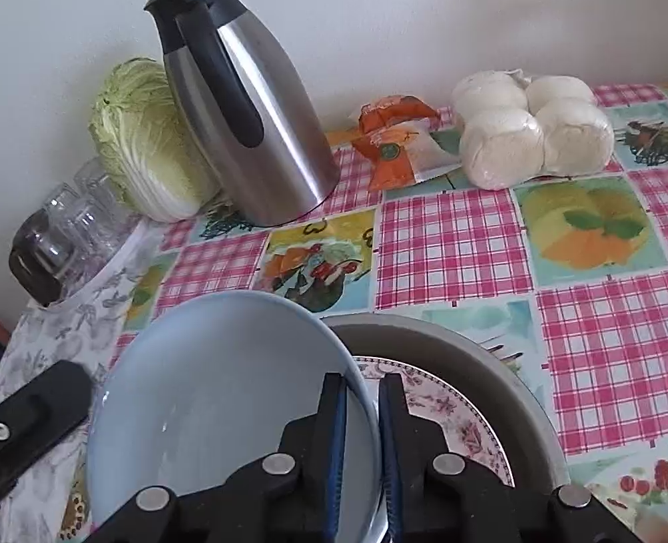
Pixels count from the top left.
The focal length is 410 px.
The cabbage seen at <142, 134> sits 39.5 cm from the camera.
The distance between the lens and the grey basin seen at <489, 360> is 19.8 cm.
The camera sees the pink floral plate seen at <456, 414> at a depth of 19.4 cm.
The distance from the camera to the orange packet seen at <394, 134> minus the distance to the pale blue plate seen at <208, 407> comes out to 24.3 cm.
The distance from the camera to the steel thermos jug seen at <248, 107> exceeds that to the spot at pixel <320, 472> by 22.4 cm.
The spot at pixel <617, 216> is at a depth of 28.2 cm.
